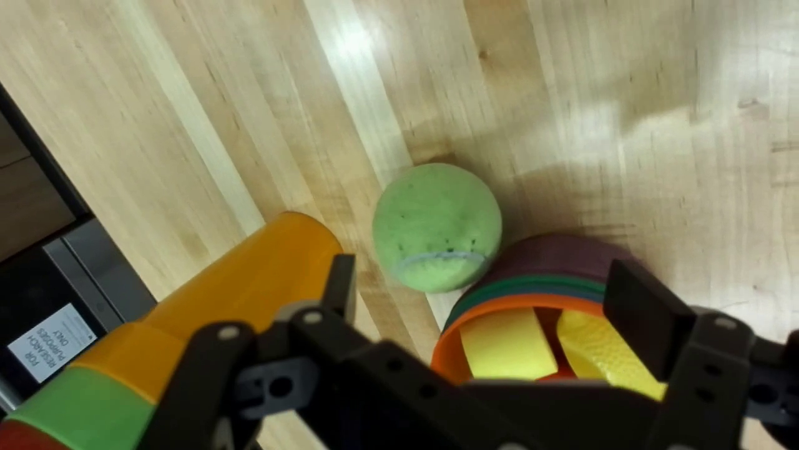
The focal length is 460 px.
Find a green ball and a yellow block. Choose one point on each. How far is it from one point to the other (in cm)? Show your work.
Green ball: pixel (437, 224), depth ≈ 20.6 cm
Yellow block: pixel (506, 345), depth ≈ 21.3 cm
Gap in the image plane ≈ 6.5 cm
Depth gap = 21.3 − 20.6 = 0.7 cm
Distance = √(gap in the image plane² + depth gap²) = √(6.5² + 0.7²) = 6.5 cm
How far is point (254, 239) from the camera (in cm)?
28.4
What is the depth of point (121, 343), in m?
0.206
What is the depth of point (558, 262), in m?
0.211
